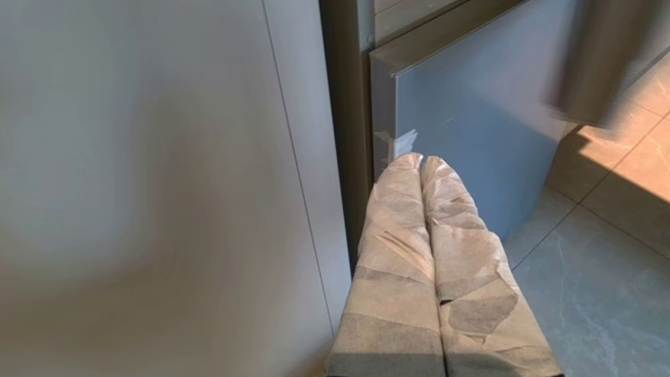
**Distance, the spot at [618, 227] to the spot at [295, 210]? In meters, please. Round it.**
1.09

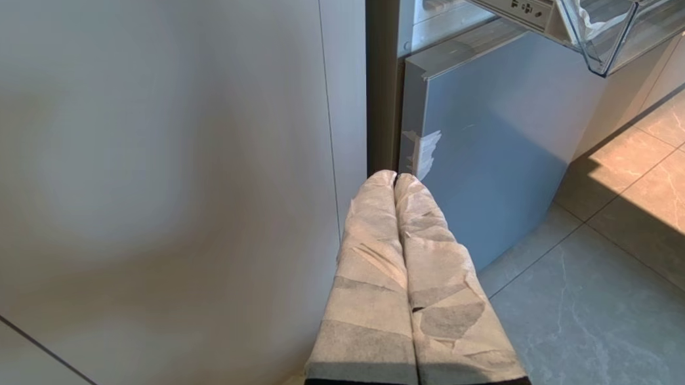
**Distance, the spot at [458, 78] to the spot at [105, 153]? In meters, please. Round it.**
0.45

